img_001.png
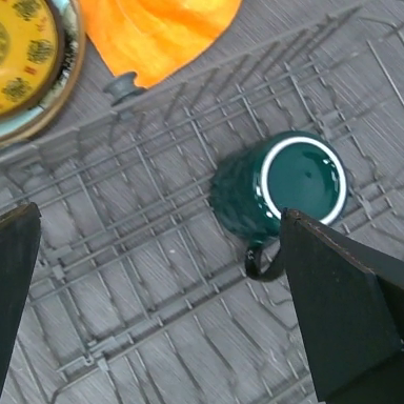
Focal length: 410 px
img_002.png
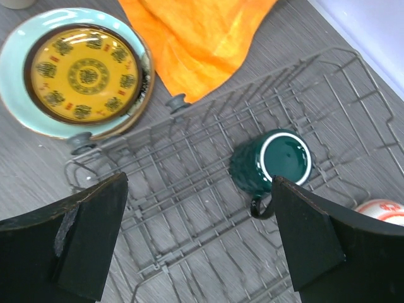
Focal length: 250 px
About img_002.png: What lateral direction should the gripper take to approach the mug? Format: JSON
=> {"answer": "right"}
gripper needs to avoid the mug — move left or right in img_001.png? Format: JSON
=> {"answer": "left"}
